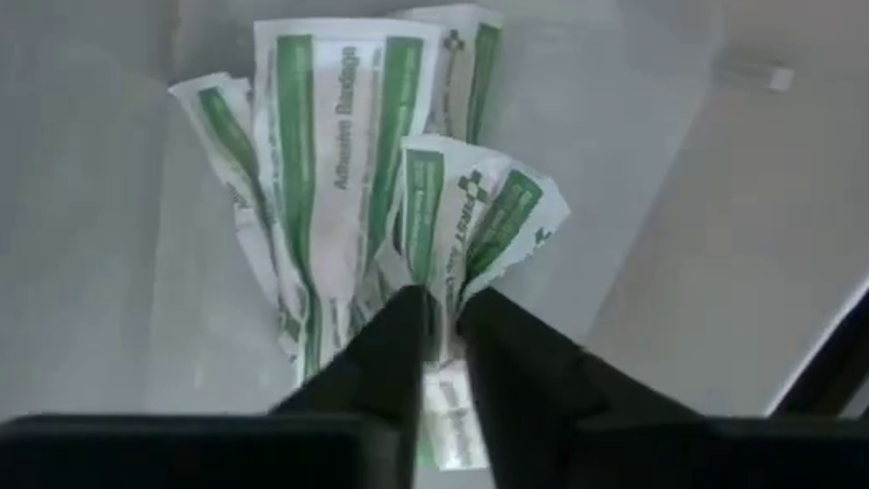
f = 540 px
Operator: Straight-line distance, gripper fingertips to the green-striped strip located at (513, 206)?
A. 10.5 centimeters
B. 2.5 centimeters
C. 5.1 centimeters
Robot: B. 2.5 centimeters
